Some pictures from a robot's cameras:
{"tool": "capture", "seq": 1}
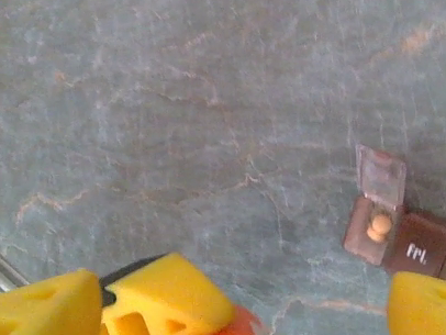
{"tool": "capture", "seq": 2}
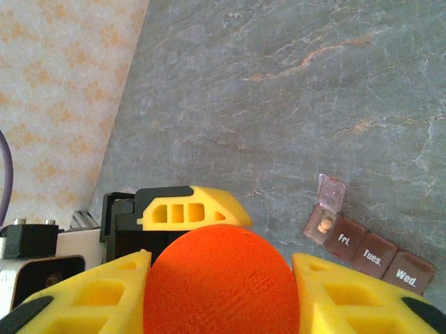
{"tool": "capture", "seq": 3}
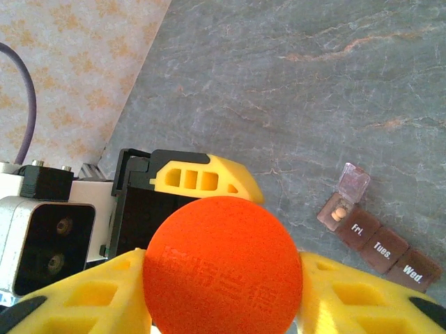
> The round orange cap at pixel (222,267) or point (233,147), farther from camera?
point (233,147)
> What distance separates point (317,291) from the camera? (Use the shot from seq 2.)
68 mm
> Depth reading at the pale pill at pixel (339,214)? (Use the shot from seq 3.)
296 mm
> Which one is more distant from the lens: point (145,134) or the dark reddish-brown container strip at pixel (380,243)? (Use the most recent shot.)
point (145,134)
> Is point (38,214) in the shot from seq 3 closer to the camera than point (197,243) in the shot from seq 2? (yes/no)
no
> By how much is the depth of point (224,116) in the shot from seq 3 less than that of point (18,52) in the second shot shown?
107 mm
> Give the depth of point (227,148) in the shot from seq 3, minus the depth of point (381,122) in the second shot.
151 mm
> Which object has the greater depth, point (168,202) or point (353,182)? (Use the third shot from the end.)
point (168,202)
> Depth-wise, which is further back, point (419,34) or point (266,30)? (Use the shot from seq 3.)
point (266,30)
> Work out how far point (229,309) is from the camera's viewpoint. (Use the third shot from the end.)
144 mm
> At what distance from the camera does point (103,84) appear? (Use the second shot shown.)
688 mm
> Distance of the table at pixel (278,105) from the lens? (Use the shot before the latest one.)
361 mm
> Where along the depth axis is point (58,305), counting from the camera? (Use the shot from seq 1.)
78 mm
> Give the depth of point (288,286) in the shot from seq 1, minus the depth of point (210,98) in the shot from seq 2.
-127 mm
